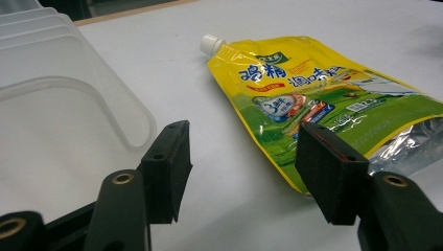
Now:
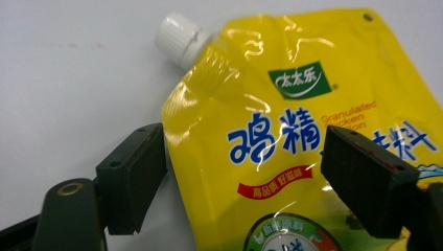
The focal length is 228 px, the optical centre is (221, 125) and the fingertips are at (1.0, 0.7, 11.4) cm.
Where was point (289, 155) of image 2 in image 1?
[271, 79]
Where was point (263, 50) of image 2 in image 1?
[251, 49]
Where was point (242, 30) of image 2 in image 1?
[239, 44]
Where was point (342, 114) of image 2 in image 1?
[296, 66]
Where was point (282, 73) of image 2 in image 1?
[262, 57]
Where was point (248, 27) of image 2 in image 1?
[242, 43]
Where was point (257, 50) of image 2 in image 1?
[248, 49]
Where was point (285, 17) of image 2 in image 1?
[260, 40]
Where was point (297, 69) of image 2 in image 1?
[269, 55]
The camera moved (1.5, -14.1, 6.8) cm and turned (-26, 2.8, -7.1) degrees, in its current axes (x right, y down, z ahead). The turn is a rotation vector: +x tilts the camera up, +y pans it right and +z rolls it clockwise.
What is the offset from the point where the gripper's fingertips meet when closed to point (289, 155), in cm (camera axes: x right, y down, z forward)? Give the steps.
In image 1: (271, 79)
Lens distortion: small
Corrected for the turn = (271, 79) rotated by (26, -2.8, 7.1) degrees = (283, -39)
Shift in y = -39 − 155 = -194 px
Pixels from centre = -39 − 125 = -164 px
Depth = (focal length × move down − pixels from centre × move ahead) ÷ shift = (228 × (-14.1) − (-164) × 6.8) ÷ (-194) = (-3214.8 − (-1115.2)) ÷ (-194) = -2099.6 ÷ (-194) = 10.8 cm
Right of the camera = (x − centre x) × depth ÷ focal length = (289 − 221) × 10.8 ÷ 228 = 3.2 cm
Down from the camera = (y − centre y) × depth ÷ focal length = (155 − 125) × 10.8 ÷ 228 = 1.4 cm
Offset = (right, down, depth) − fingertips = (3.2, 1.4, 10.8) − (1.0, 0.7, 11.4) = (2.2, 0.7, -0.6) cm
Between the fingers? maybe
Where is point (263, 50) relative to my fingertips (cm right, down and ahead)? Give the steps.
In image 1: (251, 49)
Lens distortion: small
Corrected for the turn = (251, 49) rotated by (26, -2.8, 7.1) degrees = (267, -91)
Shift in y = -91 − 50 = -141 px
Pixels from centre = -91 − 125 = -216 px
Depth = (focal length × move down − pixels from centre × move ahead) ÷ shift = (228 × (-14.1) − (-216) × 6.8) ÷ (-141) = (-3214.8 − (-1468.8)) ÷ (-141) = -1746 ÷ (-141) = 12.4 cm
Right of the camera = (x − centre x) × depth ÷ focal length = (263 − 221) × 12.4 ÷ 228 = 2.3 cm
Down from the camera = (y − centre y) × depth ÷ focal length = (50 − 125) × 12.4 ÷ 228 = -4.1 cm
Offset = (right, down, depth) − fingertips = (2.3, -4.1, 12.4) − (1.0, 0.7, 11.4) = (1.3, -4.8, 1.0) cm
Between the fingers? no
